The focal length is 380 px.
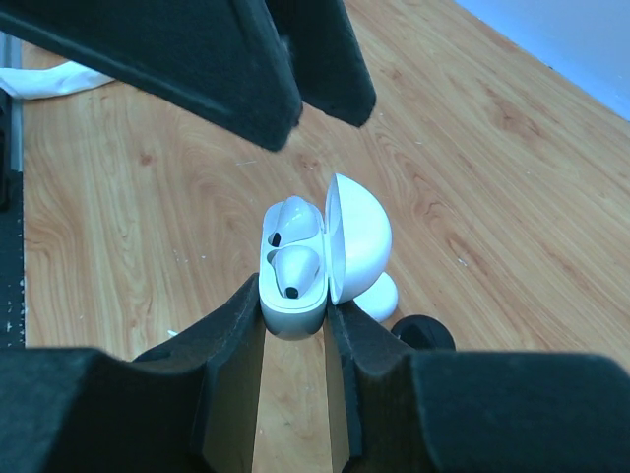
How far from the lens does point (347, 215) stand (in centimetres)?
11.0

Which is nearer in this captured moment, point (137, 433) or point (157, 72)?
point (137, 433)

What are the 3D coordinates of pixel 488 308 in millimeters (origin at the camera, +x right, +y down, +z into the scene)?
(148, 63, 319)

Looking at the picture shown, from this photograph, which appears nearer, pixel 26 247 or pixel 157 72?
pixel 157 72

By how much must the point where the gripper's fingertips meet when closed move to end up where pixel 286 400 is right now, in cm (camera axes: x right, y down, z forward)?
(-1.1, 9.6, 11.6)

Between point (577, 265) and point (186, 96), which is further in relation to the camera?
point (577, 265)

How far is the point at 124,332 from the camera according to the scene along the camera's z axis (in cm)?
28.6

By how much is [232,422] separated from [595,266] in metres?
0.391

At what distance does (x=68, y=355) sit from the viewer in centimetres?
3.4

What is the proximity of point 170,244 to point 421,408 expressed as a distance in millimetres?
333

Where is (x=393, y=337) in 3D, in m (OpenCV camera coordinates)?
(0.019, 0.024, 0.087)

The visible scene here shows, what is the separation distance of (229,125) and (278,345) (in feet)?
0.768

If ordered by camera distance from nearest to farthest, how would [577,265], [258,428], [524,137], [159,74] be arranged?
[159,74], [258,428], [577,265], [524,137]

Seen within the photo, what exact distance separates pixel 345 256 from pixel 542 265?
0.321 m

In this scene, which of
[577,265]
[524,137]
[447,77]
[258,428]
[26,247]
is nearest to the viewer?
[258,428]

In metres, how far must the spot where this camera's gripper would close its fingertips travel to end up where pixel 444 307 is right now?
0.209

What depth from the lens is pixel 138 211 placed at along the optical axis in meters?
0.357

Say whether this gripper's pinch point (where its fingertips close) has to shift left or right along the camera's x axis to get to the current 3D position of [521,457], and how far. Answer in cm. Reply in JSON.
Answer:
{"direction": "right", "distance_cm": 2.2}

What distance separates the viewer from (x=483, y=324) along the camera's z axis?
1.017 ft

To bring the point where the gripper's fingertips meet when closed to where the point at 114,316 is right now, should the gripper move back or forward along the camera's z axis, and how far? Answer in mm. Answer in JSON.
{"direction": "forward", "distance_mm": 145}

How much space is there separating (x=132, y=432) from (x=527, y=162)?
19.27 inches

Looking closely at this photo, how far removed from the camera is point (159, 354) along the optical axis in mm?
74

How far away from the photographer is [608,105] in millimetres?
534

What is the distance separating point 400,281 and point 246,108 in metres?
0.275

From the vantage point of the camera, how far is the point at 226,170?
0.397 metres

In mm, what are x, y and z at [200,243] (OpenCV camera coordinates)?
(-99, 9, 340)

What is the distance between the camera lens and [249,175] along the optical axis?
39.5 cm
